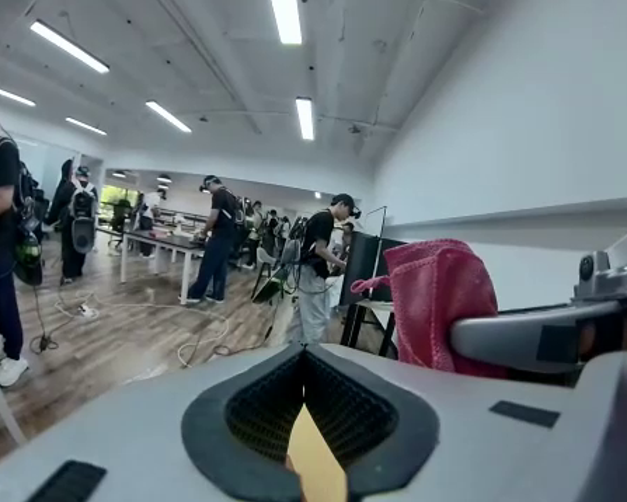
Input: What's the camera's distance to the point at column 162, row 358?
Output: about 1.343 metres
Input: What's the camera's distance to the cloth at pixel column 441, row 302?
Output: about 0.140 metres
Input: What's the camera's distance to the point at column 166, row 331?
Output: about 1.689 metres
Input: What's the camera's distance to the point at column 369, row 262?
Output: about 1.456 metres
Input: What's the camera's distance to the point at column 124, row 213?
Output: about 4.032 metres
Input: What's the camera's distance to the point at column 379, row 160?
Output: about 4.061 metres
